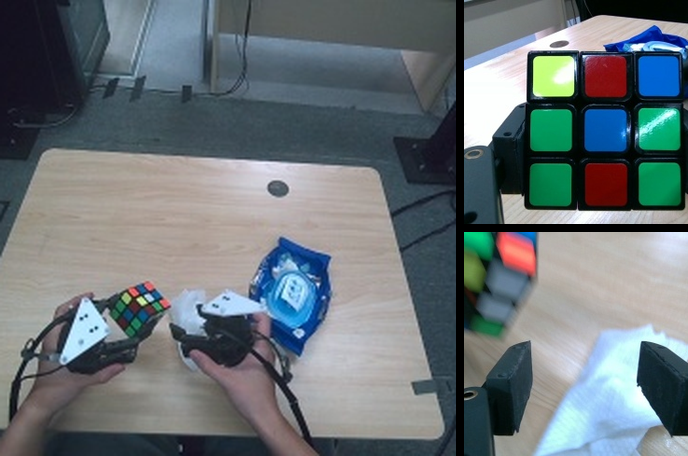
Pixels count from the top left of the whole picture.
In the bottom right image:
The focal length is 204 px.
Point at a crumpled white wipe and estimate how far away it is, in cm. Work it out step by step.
Position in the image: (609, 395)
Endpoints: (577, 381), (657, 425)
Apparent size = sqrt((657 - 577)**2 + (425 - 381)**2) = 91 px
Actual size ~ 6.5 cm
Distance = focal length * actual size / apparent size = 204 * 6.5 / 91 = 14.6 cm
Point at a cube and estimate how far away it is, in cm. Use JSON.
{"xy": [464, 274], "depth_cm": 8.0}
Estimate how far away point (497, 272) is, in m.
0.083
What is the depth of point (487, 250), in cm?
7.7
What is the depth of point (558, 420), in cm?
15.0
